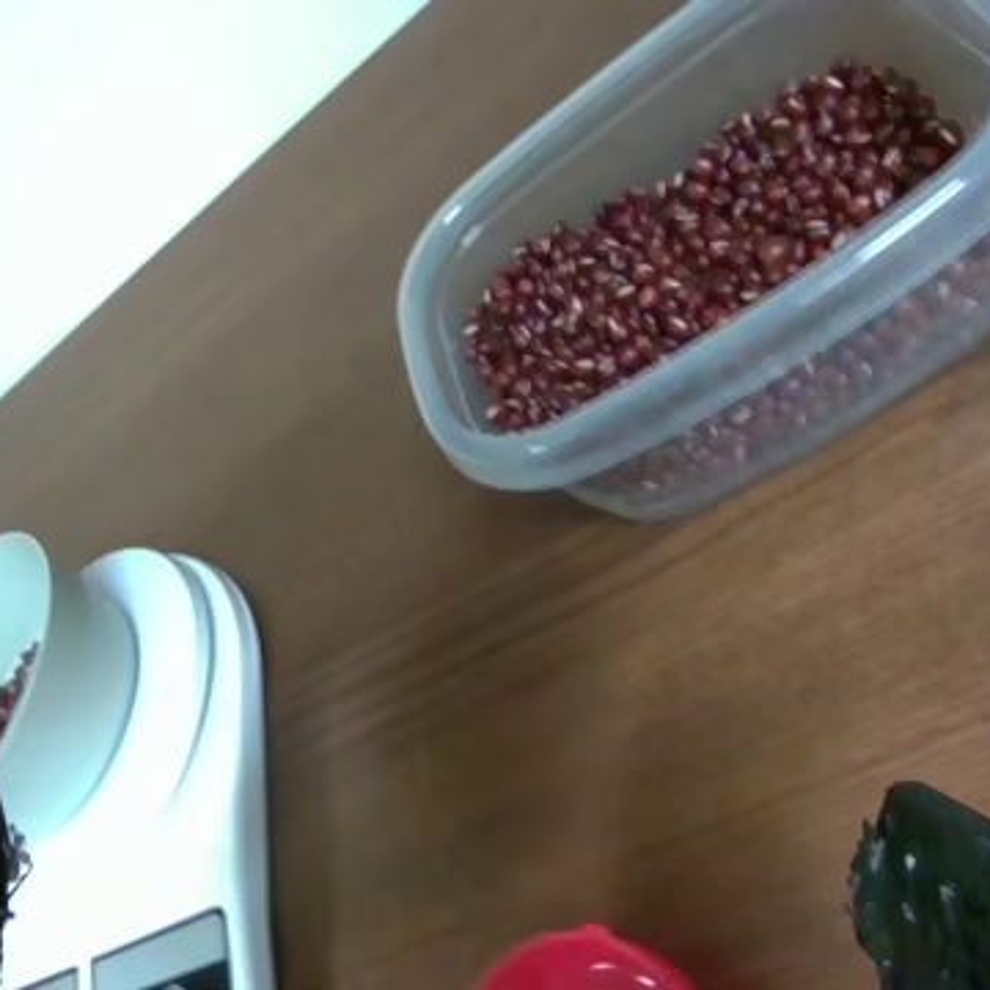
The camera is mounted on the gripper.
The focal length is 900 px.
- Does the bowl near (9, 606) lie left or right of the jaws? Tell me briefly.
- Left, I think.
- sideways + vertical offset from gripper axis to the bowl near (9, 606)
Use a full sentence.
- Move the gripper 181 mm to the left and 122 mm down.
